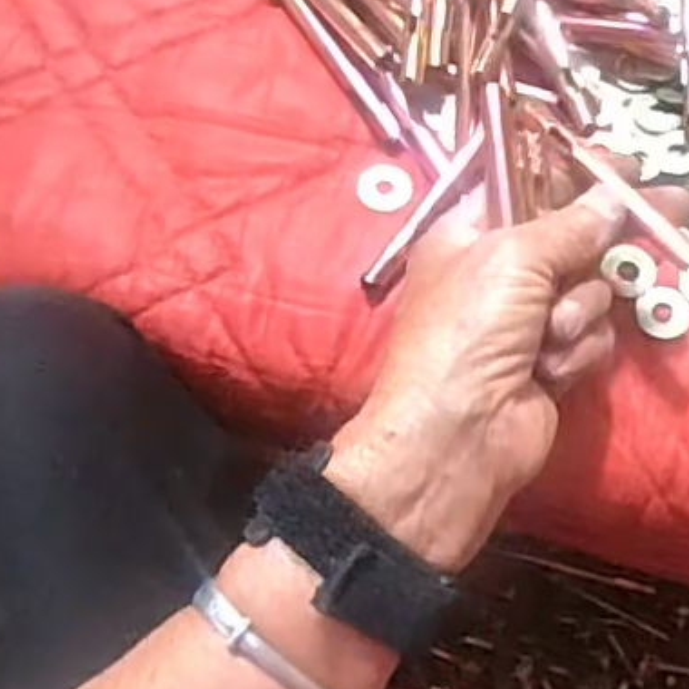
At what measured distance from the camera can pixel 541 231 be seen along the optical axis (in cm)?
32.2

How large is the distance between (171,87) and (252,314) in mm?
114

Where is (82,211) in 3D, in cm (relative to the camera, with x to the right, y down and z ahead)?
(-10.3, -5.3, 40.9)

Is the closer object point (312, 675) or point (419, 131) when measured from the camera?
point (312, 675)

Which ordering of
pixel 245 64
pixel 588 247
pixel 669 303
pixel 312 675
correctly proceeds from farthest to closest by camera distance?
pixel 245 64, pixel 669 303, pixel 588 247, pixel 312 675

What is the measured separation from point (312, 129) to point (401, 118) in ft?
0.124

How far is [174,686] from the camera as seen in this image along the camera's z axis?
0.294 metres

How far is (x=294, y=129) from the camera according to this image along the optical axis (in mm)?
426

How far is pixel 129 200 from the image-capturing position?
1.353 feet

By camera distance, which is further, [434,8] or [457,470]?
[434,8]

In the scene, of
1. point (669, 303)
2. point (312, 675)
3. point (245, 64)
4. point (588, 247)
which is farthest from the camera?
point (245, 64)

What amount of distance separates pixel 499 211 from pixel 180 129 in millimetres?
152

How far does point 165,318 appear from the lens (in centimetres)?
39.6

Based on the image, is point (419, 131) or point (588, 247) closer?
point (588, 247)

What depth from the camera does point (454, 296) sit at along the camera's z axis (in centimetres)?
31.0

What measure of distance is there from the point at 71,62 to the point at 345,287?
0.162 m

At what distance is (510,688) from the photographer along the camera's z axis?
24.93 inches

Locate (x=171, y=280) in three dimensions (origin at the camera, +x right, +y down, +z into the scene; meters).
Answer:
(-0.067, -0.025, 0.400)

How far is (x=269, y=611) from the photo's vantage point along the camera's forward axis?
0.291 metres

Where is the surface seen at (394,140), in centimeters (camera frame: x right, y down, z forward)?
(2.1, -8.5, 41.9)

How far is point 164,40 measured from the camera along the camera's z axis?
446 mm

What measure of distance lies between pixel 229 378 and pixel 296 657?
131 millimetres

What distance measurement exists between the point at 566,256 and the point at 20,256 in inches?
8.26
